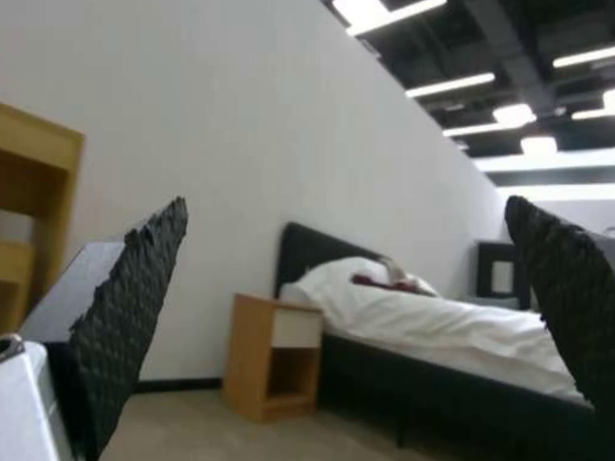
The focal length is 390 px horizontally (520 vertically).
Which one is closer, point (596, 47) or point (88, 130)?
point (88, 130)

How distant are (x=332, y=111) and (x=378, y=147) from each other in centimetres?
61.6

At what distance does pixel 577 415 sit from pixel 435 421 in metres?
0.62

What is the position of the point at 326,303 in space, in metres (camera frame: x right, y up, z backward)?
(0.111, -0.318, -2.305)

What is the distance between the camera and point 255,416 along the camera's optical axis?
191.0 centimetres

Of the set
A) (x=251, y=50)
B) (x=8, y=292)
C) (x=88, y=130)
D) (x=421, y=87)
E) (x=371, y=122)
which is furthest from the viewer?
(x=421, y=87)

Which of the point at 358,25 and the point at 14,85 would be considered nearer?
the point at 14,85

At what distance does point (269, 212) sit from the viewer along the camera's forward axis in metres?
2.54

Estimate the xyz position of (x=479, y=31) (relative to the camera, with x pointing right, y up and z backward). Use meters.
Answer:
(2.331, 2.023, -5.141)

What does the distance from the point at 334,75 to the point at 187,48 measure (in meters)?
1.18

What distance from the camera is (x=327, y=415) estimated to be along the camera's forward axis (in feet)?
7.21

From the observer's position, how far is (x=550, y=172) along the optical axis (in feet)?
20.93

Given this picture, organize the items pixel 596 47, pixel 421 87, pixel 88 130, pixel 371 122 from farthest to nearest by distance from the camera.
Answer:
1. pixel 421 87
2. pixel 596 47
3. pixel 371 122
4. pixel 88 130

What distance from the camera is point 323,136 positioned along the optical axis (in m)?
2.86

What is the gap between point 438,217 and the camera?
4108 mm

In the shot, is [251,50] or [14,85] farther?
[251,50]

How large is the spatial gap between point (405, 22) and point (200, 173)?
4166mm

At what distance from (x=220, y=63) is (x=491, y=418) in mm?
1939

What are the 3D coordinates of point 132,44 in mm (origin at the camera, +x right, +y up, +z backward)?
(-850, 680, -1897)

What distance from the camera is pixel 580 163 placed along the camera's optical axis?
620.9 cm

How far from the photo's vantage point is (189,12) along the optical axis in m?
2.09

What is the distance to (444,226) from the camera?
165.17 inches

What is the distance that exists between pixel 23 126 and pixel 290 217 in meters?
1.61
